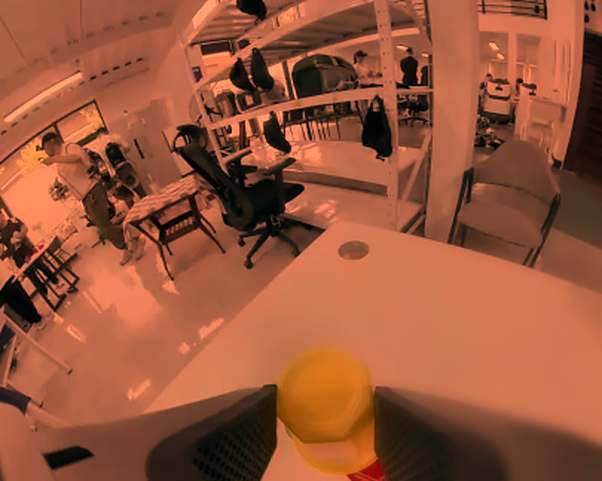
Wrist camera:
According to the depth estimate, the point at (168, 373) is 121 centimetres from the camera.
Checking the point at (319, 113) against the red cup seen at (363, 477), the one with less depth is the red cup seen at (363, 477).
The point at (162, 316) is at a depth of 164 centimetres.
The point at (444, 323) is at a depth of 24 centimetres.
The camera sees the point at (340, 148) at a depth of 174 centimetres.
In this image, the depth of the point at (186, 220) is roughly 215 centimetres.
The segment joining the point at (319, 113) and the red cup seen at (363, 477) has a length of 442 centimetres.
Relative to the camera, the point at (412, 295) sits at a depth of 29 centimetres.
